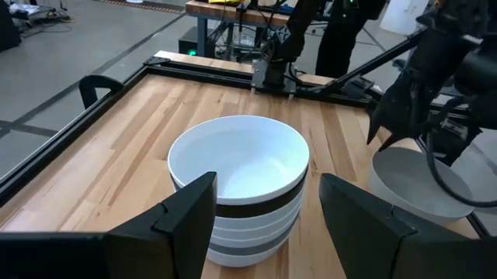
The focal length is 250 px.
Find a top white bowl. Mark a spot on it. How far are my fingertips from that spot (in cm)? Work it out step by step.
Where the fingertips would meet: at (273, 185), depth: about 11.0 cm
Top white bowl: at (245, 146), depth: about 31.3 cm
Ahead = object depth - fingertip depth = 31.3 - 11.0 = 20.3 cm
Right of the fingertips: about -1.6 cm
Down from the fingertips: about -1.3 cm
Distance = sqrt(ahead^2 + right^2 + down^2) = sqrt(20.3^2 + (-1.6)^2 + (-1.3)^2) = 20.4 cm
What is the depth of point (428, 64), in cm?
33.5
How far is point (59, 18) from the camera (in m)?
3.815
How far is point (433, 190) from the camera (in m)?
0.472
